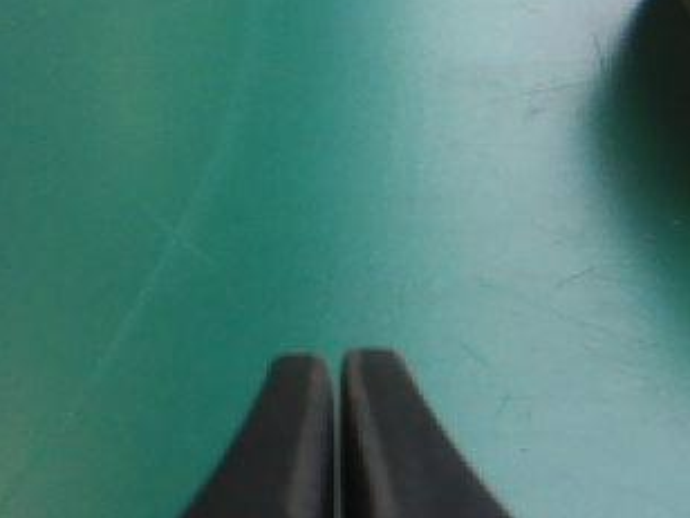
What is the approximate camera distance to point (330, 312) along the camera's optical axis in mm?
363

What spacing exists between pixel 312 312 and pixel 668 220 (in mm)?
132

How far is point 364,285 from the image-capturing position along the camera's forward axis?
0.371 meters

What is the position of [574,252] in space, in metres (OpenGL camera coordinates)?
(0.078, 0.003, -0.382)

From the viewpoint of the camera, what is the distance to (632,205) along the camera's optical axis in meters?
0.401

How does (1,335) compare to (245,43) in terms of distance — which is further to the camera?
(245,43)

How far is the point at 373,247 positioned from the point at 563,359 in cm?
7.6

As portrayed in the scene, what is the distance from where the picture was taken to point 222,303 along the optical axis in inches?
14.37

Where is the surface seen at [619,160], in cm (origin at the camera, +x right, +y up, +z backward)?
(10.3, 3.7, -41.8)

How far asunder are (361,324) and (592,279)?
80 mm

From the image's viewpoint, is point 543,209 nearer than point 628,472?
No

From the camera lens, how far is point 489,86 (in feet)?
1.485

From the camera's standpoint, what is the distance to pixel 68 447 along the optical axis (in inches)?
12.82

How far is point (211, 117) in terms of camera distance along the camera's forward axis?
43.7 centimetres

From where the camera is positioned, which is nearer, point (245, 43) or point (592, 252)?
point (592, 252)

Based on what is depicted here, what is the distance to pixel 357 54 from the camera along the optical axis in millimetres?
470

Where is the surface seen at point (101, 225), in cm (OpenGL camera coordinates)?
(-8.6, 1.2, -39.2)

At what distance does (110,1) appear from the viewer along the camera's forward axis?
0.502 meters

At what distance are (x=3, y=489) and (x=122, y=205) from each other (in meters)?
0.119

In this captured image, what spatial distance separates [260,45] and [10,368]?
7.55 inches

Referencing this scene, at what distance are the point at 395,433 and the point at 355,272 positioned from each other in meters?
0.277
